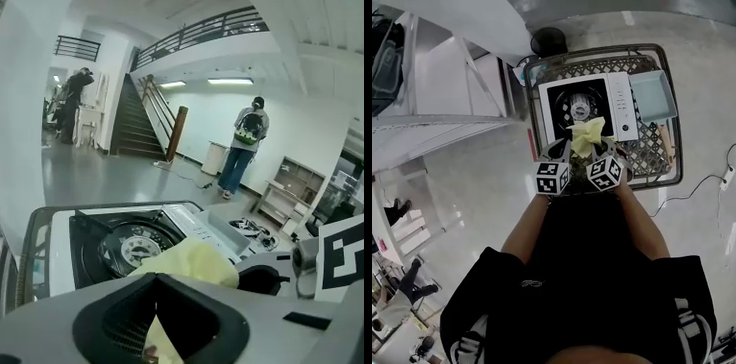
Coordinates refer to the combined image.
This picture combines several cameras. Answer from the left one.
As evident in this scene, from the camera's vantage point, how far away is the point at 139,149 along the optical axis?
304.0 centimetres

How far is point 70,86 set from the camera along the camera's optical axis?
2.057 m

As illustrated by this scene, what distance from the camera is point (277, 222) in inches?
104.67

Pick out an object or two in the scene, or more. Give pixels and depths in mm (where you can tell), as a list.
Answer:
- cloth (164, 340)
- stove (119, 244): 204 mm

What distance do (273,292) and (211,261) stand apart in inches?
3.04

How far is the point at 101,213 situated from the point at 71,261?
0.417ft

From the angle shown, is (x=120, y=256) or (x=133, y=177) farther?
(x=133, y=177)

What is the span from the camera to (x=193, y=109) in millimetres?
4200

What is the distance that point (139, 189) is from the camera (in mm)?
1818

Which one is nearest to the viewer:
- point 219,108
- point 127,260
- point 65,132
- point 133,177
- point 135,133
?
point 127,260

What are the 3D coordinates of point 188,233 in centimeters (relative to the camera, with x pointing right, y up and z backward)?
(1.7, -11.0, -29.8)

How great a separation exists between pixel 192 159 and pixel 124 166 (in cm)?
236.9

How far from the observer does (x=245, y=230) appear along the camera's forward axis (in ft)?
6.494

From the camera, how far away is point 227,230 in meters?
0.509

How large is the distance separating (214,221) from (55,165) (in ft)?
7.124

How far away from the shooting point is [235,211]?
2358 mm

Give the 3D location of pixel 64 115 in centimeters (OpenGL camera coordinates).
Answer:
(-229.5, 145.5, -226.2)

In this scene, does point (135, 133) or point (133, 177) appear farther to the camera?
point (135, 133)
